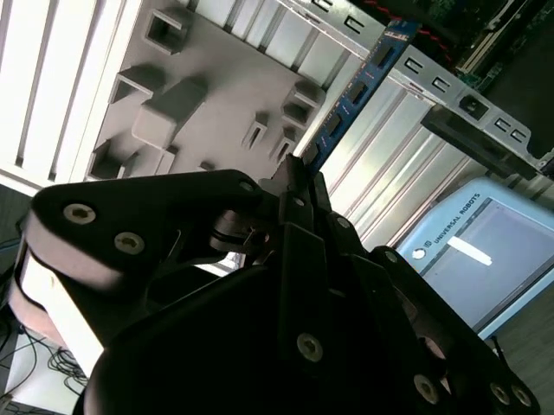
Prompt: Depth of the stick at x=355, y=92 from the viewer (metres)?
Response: It's about 0.156 m away.

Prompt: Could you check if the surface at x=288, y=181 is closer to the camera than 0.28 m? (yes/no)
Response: Yes

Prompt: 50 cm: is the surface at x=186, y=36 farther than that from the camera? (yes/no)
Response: No

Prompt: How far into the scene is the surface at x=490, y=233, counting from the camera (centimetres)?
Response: About 43.8 cm from the camera.

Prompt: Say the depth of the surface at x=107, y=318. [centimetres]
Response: 6.9 cm or so.

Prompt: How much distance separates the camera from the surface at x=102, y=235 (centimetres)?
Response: Around 7.4 cm.

